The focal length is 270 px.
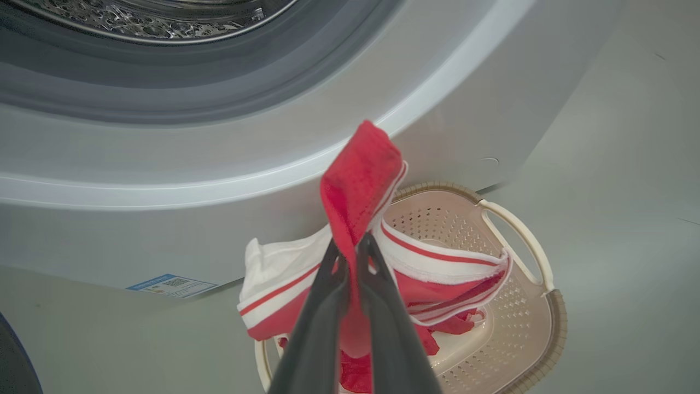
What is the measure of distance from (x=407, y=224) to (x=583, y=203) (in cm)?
30.6

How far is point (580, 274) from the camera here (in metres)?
0.35

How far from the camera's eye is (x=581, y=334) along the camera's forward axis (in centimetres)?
32.2

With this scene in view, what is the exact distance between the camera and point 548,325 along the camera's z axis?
0.23 meters

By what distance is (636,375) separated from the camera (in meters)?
0.30

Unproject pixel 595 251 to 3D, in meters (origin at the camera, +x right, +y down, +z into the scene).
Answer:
(0.355, 0.061, 0.370)

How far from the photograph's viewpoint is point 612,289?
1.136 feet

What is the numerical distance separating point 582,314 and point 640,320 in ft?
0.27

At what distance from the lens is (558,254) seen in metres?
0.37

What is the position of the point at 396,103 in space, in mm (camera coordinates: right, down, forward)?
(31, -72, 179)

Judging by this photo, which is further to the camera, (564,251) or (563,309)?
(564,251)

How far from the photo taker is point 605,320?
32.8 centimetres

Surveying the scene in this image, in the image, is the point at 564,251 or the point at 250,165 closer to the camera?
the point at 250,165

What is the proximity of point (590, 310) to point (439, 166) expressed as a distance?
0.29 metres

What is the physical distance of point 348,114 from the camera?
0.601 feet

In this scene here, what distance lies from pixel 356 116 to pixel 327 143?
0.03m

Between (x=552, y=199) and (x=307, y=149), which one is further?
(x=552, y=199)
